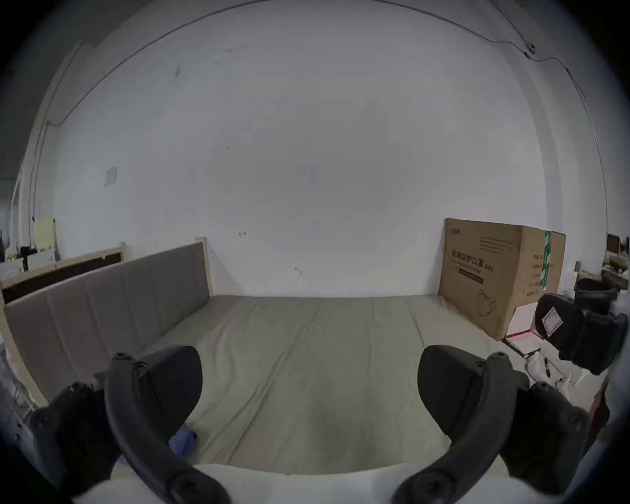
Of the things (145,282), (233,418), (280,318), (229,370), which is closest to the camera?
(233,418)

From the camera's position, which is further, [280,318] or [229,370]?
[280,318]

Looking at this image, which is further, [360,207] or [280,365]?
[360,207]

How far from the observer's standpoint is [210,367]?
0.531 metres

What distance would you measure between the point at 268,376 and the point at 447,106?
1779 mm

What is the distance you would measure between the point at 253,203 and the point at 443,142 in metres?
1.266

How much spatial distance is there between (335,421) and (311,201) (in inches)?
39.62

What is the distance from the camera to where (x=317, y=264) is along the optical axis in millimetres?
1149

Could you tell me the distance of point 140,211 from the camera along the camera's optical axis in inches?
43.93

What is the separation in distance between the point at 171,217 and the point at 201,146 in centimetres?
52.0

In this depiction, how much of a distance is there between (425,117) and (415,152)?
0.286 metres

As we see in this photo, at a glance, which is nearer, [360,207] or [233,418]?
[233,418]

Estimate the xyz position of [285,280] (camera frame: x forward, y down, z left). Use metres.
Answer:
(1.171, 0.170, 0.177)

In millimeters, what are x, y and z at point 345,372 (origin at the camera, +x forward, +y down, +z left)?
(546, 378, -97)

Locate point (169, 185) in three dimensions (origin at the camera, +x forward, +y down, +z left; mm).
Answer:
(1082, -467, 1000)

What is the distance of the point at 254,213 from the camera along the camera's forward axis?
110.9 centimetres

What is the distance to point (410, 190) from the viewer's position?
1.058m

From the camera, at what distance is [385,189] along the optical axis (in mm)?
1063

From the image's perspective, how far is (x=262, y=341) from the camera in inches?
28.09

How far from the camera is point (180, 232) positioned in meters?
1.138

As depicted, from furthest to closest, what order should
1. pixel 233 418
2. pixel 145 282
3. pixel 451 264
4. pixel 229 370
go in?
pixel 451 264
pixel 145 282
pixel 229 370
pixel 233 418

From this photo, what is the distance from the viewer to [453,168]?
1.009 metres

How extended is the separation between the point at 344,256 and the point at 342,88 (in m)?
1.043
